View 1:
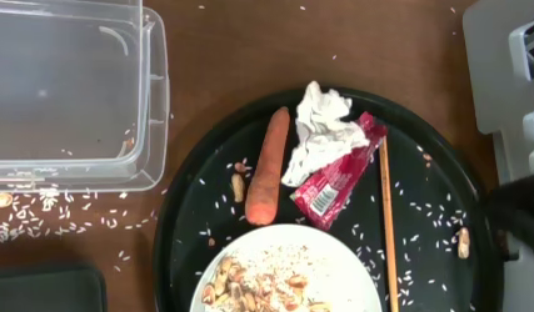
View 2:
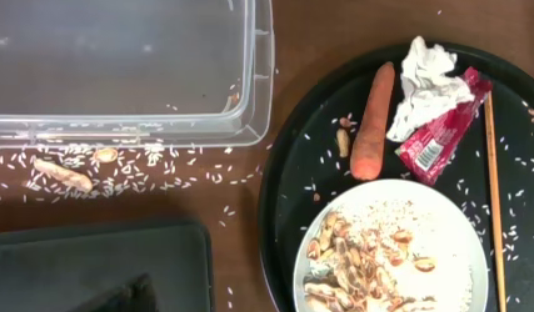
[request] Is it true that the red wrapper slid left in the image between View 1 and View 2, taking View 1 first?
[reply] no
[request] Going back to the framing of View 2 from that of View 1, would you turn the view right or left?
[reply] left
